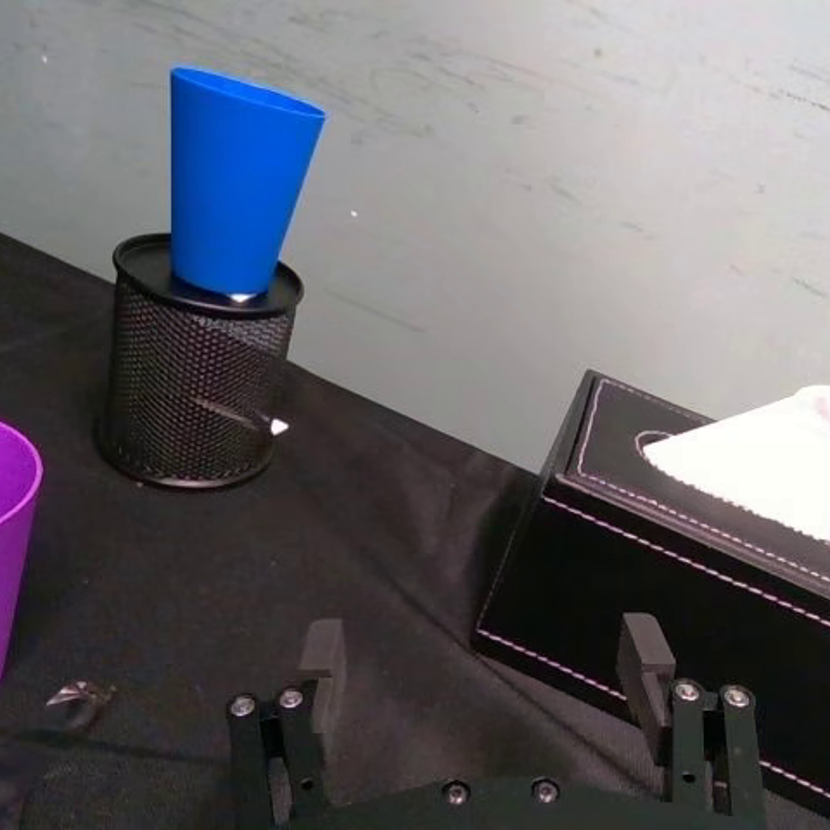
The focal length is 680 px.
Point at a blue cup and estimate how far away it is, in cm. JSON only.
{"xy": [244, 137], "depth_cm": 26.1}
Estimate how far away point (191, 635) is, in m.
0.258
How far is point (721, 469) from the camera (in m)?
0.290
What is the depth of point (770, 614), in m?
0.249
